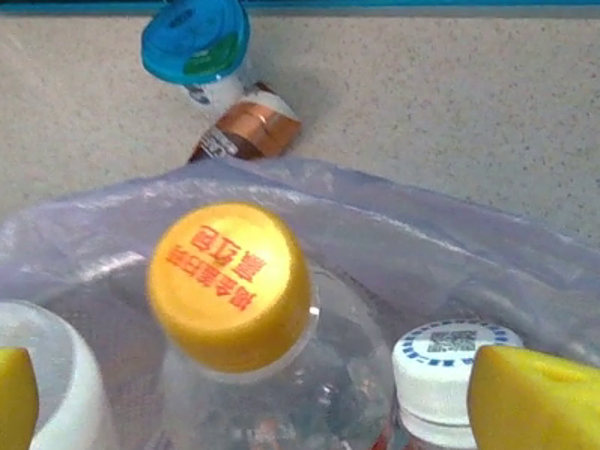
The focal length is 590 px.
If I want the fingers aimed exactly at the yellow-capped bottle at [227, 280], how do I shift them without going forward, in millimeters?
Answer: 4 millimeters to the left; 6 millimeters up.
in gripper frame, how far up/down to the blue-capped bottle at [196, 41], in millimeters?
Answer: 57 millimeters down.
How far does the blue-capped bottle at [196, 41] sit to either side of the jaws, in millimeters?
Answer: 42 millimeters to the left.
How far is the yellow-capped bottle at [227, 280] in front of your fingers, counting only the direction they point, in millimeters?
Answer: Around 17 millimeters.
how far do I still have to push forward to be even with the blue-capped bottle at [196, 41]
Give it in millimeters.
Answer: Around 418 millimeters.
